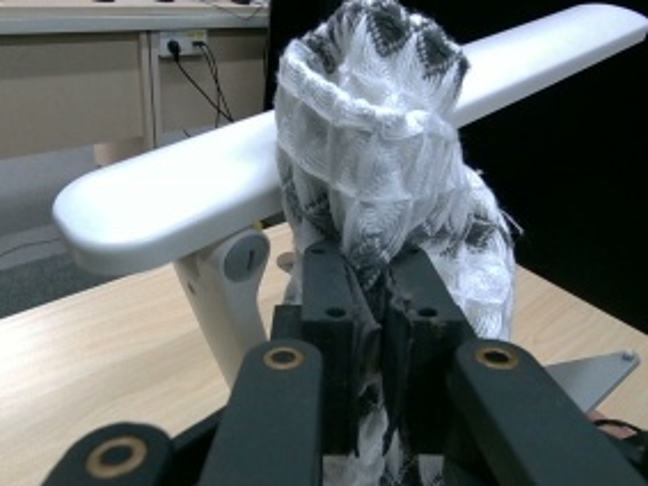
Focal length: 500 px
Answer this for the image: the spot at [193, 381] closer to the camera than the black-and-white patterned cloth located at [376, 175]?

Nope.

